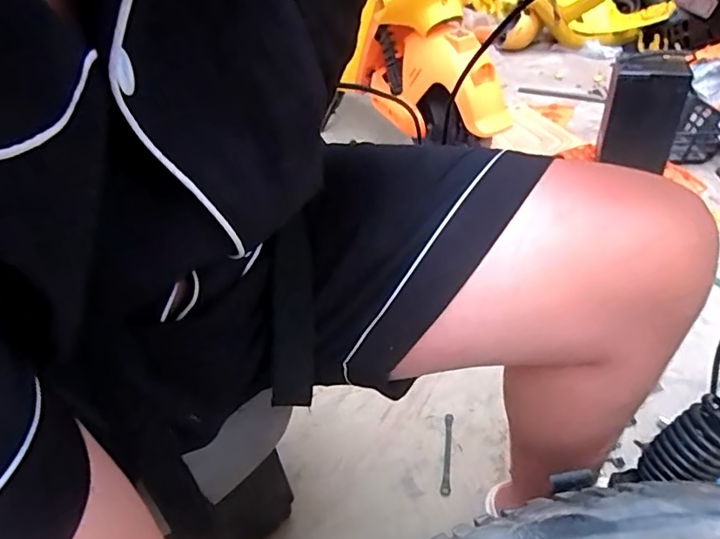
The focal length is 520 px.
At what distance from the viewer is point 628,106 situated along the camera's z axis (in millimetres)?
1186

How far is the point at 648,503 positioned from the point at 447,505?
1.636 ft

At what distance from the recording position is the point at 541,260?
34.5 cm

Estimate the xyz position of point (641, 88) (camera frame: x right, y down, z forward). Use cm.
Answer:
(63.3, -40.8, 116.4)

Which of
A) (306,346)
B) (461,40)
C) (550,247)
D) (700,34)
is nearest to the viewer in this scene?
(550,247)

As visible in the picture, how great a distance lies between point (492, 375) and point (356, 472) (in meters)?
0.286

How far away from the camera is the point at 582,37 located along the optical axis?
2.294 metres

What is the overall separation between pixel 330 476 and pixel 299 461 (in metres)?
0.055

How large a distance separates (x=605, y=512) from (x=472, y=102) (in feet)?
3.553

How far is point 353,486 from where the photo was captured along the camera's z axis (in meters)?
0.779

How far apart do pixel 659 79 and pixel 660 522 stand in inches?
45.02

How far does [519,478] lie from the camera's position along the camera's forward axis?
1.921 ft

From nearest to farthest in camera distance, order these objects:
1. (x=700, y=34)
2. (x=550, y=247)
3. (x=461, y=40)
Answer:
(x=550, y=247), (x=461, y=40), (x=700, y=34)

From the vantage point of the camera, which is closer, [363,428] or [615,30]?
[363,428]

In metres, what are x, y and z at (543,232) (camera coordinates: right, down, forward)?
(0.123, -0.025, 0.346)

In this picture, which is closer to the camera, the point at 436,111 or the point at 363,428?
the point at 363,428

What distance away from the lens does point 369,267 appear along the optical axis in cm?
38.1

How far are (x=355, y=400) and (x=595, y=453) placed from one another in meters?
0.464

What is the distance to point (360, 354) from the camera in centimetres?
40.4

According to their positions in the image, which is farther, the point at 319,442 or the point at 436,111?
the point at 436,111

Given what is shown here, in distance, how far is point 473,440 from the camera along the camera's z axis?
0.818 m

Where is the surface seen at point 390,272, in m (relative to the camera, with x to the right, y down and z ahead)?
(0.022, 0.002, 0.379)

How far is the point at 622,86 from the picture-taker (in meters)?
1.199
